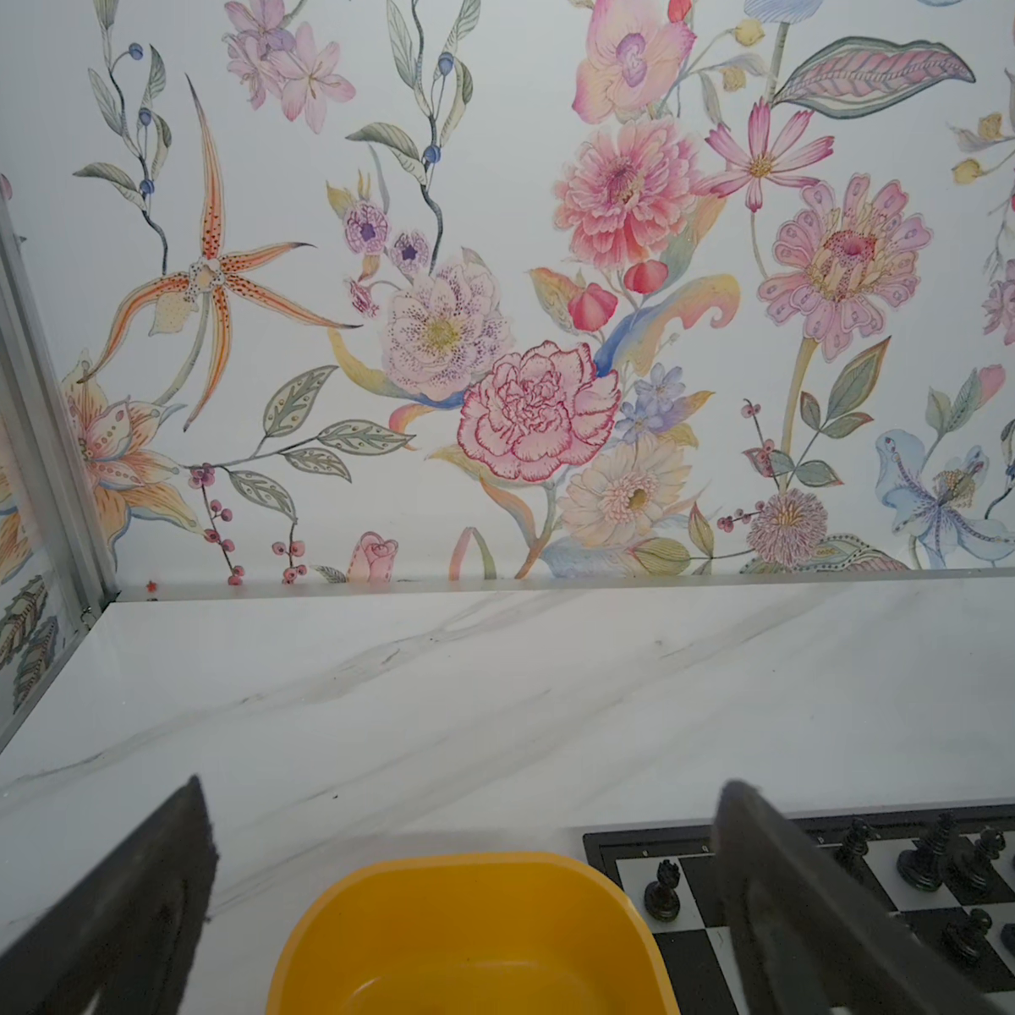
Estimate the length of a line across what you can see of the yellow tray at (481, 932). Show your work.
Physical size ≈ 15.5 cm
Opposite edges: (292, 934), (650, 934)
Apparent size = 650 − 292 = 358 px
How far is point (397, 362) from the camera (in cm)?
52.3
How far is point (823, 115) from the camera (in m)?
0.468
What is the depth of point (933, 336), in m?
0.554
